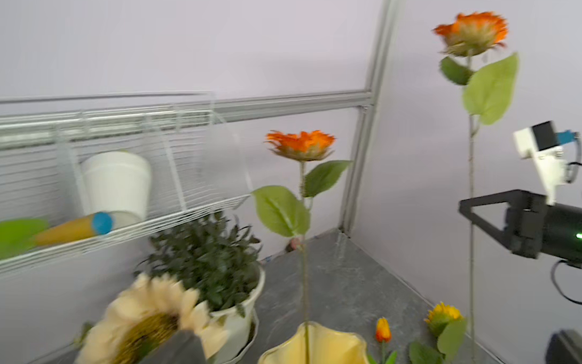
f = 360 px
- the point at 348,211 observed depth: 108.5 centimetres
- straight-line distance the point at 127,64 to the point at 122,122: 8.1 centimetres
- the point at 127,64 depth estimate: 59.3 centimetres
